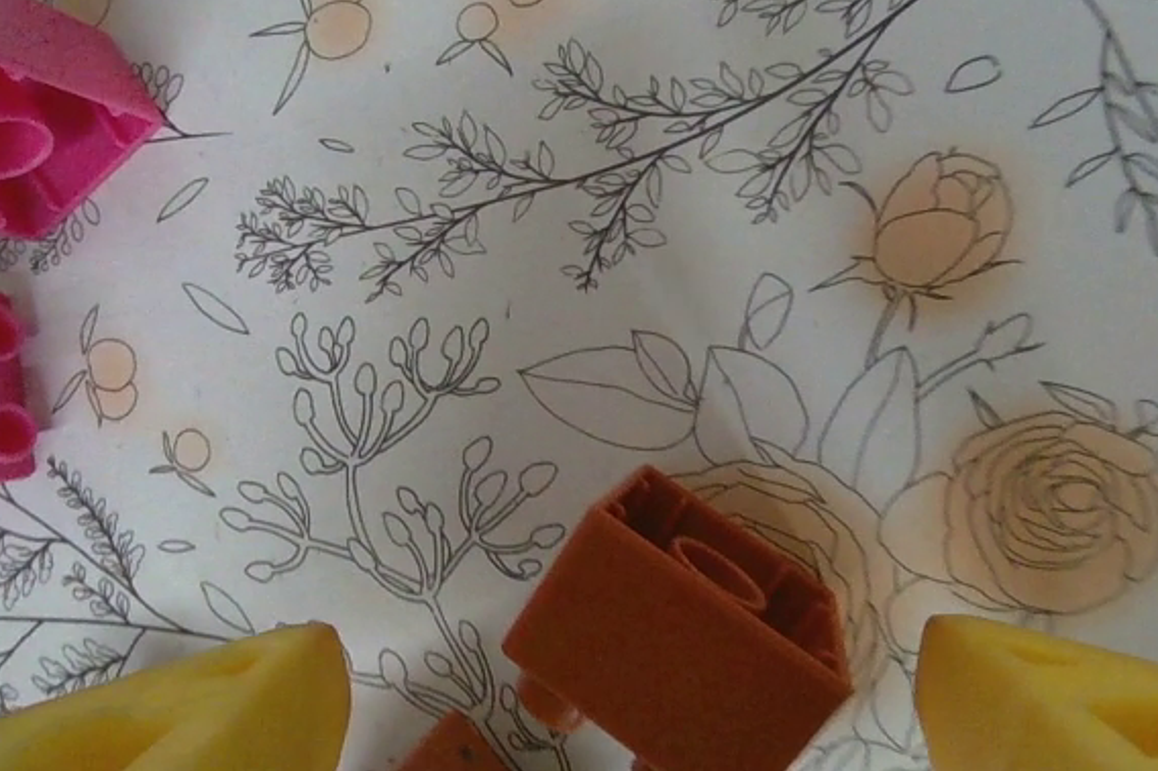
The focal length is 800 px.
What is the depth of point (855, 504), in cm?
10.7
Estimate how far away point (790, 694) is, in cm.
7.8
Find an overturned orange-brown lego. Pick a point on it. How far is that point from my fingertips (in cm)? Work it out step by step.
Where the fingertips would meet: pixel (633, 661), depth: about 9.3 cm
Overturned orange-brown lego: pixel (679, 645), depth: about 8.0 cm
Forward = object depth - fingertip depth = 8.0 - 9.3 = -1.3 cm
Right of the fingertips: about 0.4 cm
Down from the fingertips: about -0.7 cm
Total distance = sqrt(forward^2 + right^2 + down^2) = sqrt((-1.3)^2 + 0.4^2 + (-0.7)^2) = 1.5 cm
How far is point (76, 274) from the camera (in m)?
0.131
